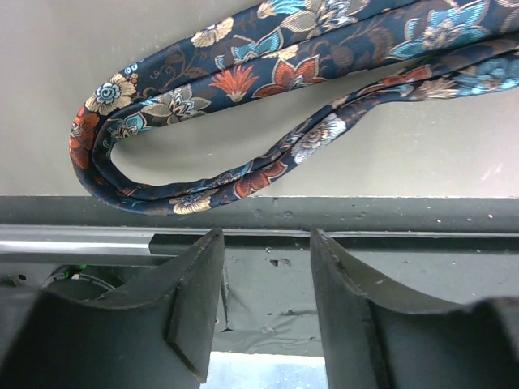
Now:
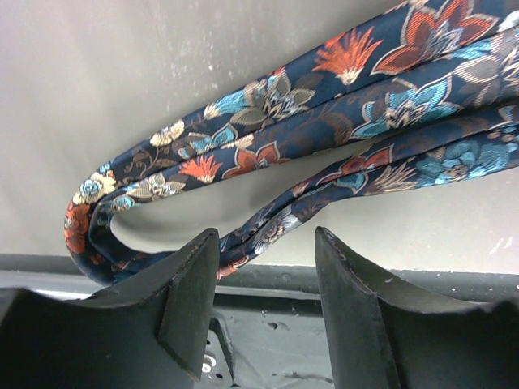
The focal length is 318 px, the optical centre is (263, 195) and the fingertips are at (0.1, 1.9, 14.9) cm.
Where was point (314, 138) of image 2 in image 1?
[354, 55]
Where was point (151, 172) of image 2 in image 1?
[177, 84]
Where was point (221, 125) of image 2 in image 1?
[270, 28]
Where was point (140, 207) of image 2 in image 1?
[151, 131]
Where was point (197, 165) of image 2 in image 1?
[232, 77]
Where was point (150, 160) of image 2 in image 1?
[182, 67]
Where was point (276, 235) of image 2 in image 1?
[320, 140]
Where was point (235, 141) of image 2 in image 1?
[278, 51]
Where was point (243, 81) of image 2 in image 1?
out of view
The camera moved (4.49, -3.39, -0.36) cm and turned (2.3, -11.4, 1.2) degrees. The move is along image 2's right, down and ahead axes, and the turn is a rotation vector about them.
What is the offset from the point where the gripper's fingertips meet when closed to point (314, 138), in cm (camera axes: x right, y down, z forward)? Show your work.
In image 1: (354, 55)
Lens distortion: small
Corrected for the turn = (354, 55) rotated by (-2.3, 11.4, -1.2) degrees = (422, 57)
Shift in x = 422 - 314 = 108 px
Pixels from centre = 422 - 263 = 159 px
Depth = (focal length * move right - pixels from centre * move ahead) / shift = (318 * 4.49 - 159 * (-0.36)) / 108 = (1427.82 - (-57.24)) / 108 = 1485.06 / 108 = 13.8 cm
Right of the camera = (x - centre x) * depth / focal length = (314 - 263) * 13.8 / 318 = 2.2 cm
Down from the camera = (y - centre y) * depth / focal length = (138 - 195) * 13.8 / 318 = -2.5 cm
From the fingertips = (right, down, depth) - fingertips = (2.2, -2.5, 13.8) - (0.1, 1.9, 14.9) = (2.1, -4.4, -1.1) cm
Would the fingertips close on that exact spot? no
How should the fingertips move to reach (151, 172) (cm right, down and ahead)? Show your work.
In image 1: (177, 84)
Lens distortion: small
Corrected for the turn = (177, 84) rotated by (-2.3, 11.4, -1.2) degrees = (241, 103)
Shift in x = 241 - 151 = 90 px
Pixels from centre = 241 - 263 = -22 px
Depth = (focal length * move right - pixels from centre * move ahead) / shift = (318 * 4.49 - (-22) * (-0.36)) / 90 = (1427.82 - 7.92) / 90 = 1419.9 / 90 = 15.8 cm
Right of the camera = (x - centre x) * depth / focal length = (151 - 263) * 15.8 / 318 = -5.6 cm
Down from the camera = (y - centre y) * depth / focal length = (172 - 195) * 15.8 / 318 = -1.1 cm
From the fingertips = (right, down, depth) - fingertips = (-5.6, -1.1, 15.8) - (0.1, 1.9, 14.9) = (-5.7, -3.0, 0.9) cm
Would the fingertips close on that exact spot? no
